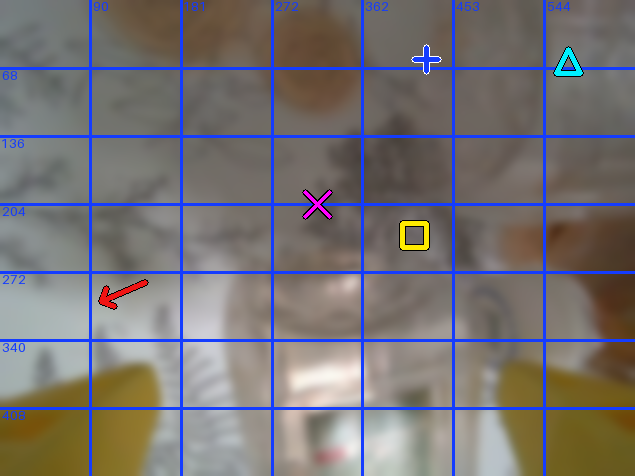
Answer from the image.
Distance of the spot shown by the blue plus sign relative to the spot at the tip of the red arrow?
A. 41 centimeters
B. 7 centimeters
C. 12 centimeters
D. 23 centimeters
C.
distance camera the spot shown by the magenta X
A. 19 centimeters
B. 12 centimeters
B.
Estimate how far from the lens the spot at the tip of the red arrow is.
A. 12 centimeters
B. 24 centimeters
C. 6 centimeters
A.
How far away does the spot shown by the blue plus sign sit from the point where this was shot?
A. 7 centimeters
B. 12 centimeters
B.
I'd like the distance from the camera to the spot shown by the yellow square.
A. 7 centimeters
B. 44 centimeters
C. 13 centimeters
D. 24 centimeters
C.
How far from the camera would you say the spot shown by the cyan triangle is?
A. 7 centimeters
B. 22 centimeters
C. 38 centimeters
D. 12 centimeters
D.
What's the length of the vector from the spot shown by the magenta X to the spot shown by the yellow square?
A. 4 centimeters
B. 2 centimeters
A.
